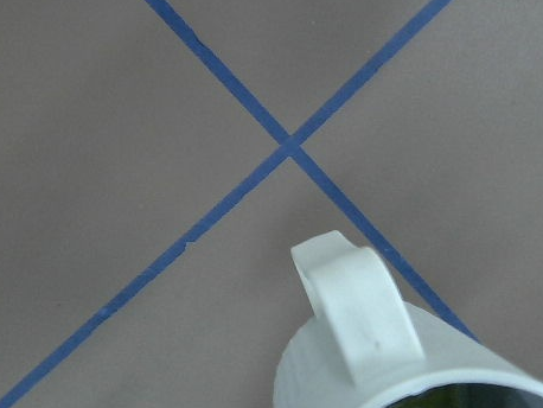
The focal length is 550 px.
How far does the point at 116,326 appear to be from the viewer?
16.18 inches

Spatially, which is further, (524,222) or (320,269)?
(524,222)

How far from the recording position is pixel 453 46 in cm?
38.5

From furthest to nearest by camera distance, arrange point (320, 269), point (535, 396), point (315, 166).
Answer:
point (315, 166) → point (535, 396) → point (320, 269)

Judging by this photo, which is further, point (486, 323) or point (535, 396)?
point (486, 323)

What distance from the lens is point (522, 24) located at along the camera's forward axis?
15.20 inches

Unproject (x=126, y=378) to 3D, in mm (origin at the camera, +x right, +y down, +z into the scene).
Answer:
(-111, 133, 422)

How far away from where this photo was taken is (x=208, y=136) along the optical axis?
38.3 cm

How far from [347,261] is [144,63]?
260 mm

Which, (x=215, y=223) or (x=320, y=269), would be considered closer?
(x=320, y=269)

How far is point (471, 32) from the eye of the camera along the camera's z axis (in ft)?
1.260

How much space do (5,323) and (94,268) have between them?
78 millimetres

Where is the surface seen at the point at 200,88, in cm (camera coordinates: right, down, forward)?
(-4.8, -7.9, 37.5)

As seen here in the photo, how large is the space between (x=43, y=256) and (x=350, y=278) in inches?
11.90

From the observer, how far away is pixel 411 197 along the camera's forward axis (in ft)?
1.342

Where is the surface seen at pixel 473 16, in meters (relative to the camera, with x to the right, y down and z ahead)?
(0.139, -0.130, 0.382)

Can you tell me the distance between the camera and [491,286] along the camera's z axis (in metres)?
0.433

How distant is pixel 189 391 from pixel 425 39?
1.028 feet

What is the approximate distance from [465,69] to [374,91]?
0.066 metres

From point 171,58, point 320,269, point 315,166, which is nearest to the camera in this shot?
point 320,269

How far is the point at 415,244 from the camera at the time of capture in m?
0.418

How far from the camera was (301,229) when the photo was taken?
0.407 m

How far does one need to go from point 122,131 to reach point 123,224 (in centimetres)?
6.7
